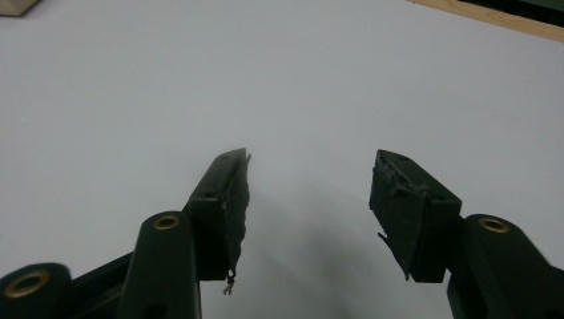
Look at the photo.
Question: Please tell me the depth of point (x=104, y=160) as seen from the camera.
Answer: ~7.0 inches

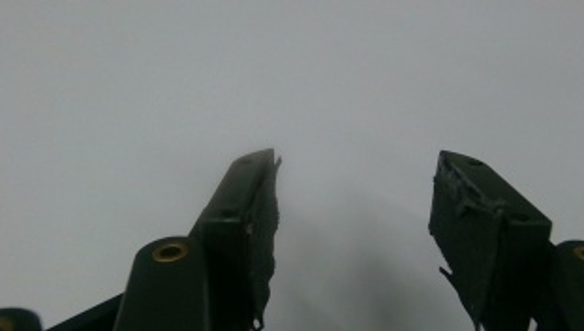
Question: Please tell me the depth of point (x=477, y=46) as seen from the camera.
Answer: ~9.3 inches

